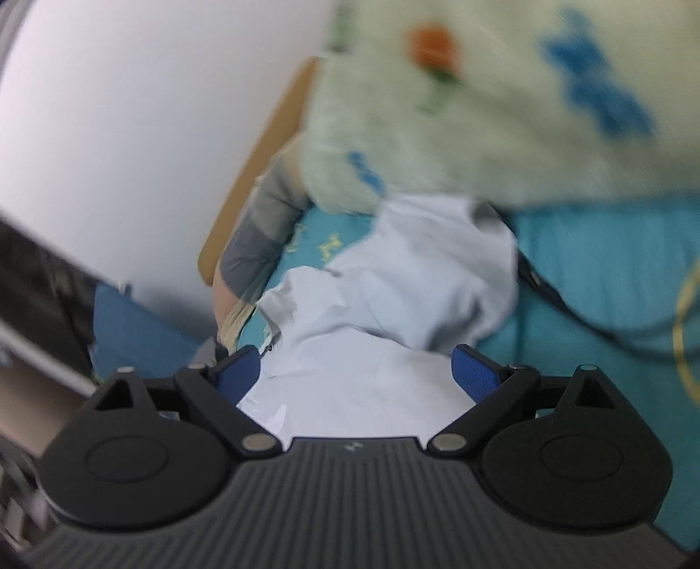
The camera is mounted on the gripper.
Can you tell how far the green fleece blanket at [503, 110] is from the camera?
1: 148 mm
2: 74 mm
1
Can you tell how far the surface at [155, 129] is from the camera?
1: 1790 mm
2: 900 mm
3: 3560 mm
2
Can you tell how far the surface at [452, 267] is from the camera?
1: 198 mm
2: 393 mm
1
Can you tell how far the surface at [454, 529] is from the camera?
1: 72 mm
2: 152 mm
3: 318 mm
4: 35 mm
4
